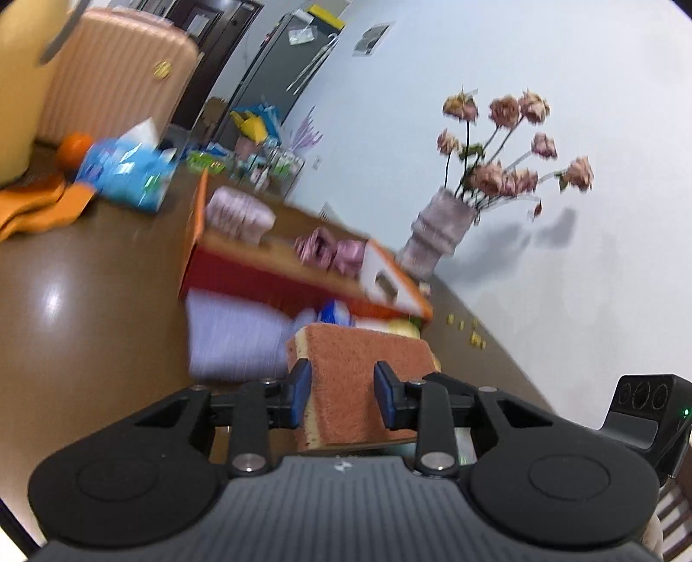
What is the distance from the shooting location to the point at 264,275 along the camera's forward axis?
0.988 ft

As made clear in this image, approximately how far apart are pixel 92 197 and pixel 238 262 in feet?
0.835

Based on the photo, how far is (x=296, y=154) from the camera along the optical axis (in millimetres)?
2287

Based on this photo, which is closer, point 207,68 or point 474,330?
point 474,330

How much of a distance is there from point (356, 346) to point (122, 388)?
168 mm

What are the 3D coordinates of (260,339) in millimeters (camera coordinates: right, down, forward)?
(-68, 42, 254)

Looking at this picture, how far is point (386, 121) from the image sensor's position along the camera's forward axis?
4.915ft

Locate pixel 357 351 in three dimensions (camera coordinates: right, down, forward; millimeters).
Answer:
(7, 32, 163)

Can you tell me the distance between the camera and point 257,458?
0.200ft

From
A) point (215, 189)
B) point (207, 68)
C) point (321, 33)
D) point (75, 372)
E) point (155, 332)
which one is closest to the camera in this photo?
point (75, 372)

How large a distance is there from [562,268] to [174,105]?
935mm

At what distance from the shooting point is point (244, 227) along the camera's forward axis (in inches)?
17.07

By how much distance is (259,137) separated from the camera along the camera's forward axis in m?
2.358

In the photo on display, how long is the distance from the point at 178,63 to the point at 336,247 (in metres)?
0.414

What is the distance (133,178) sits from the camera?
336 mm

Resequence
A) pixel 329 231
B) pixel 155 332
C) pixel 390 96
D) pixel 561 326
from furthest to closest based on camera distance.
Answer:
pixel 390 96 > pixel 561 326 > pixel 329 231 > pixel 155 332

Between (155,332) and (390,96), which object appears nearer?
(155,332)

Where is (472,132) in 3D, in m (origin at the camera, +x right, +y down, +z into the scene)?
(0.476, -0.582, 1.041)

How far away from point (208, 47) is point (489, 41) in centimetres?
400.6

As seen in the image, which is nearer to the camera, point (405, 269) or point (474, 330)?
point (474, 330)

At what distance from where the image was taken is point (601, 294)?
0.612 metres

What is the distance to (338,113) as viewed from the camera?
6.361ft

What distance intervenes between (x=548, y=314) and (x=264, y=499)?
0.867m
